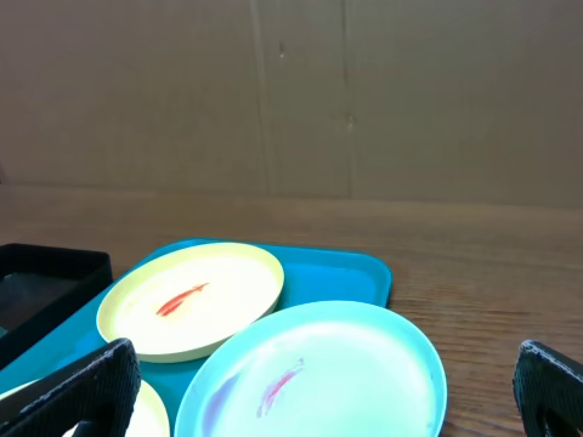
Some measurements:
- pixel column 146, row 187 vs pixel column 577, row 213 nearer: pixel column 577, row 213
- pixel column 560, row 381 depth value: 7.3 centimetres
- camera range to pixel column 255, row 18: 58.6 centimetres
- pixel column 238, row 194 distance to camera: 71.3 centimetres
